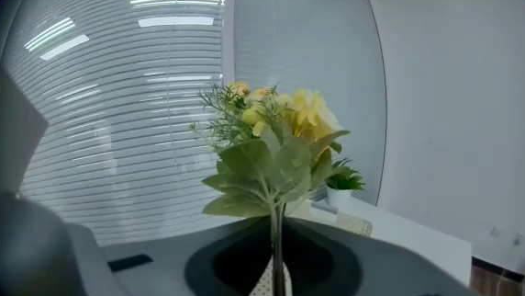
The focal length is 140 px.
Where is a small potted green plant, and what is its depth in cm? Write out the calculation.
Pixel: (345, 180)
Endpoints: (327, 199), (354, 169)
Size in pixels = √((354 - 327)² + (199 - 169)²) = 40 px
Actual size ≈ 15.4 cm
Distance from the camera = focal length × actual size / size in pixels = 140 × 15.4 / 40 = 53.9 cm
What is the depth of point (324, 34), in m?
0.509
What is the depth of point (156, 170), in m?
0.299
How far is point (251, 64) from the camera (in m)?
0.386
